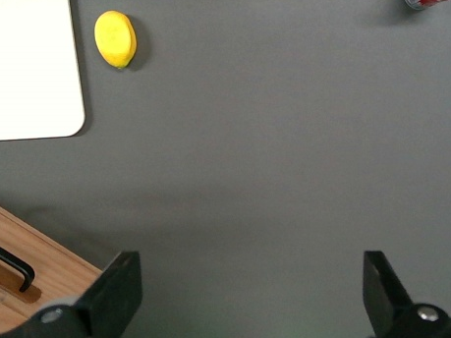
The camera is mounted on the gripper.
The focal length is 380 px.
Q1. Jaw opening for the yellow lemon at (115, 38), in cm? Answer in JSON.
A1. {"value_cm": 5.7}

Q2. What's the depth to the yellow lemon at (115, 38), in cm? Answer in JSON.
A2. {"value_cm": 56.5}

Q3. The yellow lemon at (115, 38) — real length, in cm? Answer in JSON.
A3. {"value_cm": 8.1}

